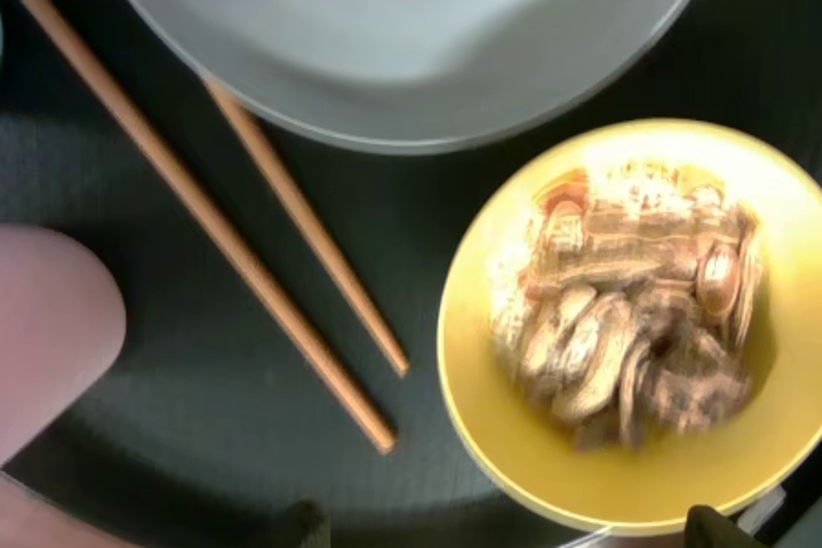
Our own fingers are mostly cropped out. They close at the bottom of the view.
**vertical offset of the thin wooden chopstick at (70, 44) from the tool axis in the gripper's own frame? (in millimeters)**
Up 72 mm

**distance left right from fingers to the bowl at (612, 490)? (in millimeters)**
Right 36 mm

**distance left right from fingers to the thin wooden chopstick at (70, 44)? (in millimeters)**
Left 134 mm

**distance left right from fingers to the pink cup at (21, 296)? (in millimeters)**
Left 131 mm

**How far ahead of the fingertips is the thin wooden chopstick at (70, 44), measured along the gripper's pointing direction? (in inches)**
5.0 in

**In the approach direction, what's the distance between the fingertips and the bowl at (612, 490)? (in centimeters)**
8.2 cm

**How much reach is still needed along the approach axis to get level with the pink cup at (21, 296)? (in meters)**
0.074 m

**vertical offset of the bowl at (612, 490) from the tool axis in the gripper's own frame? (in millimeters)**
Down 61 mm

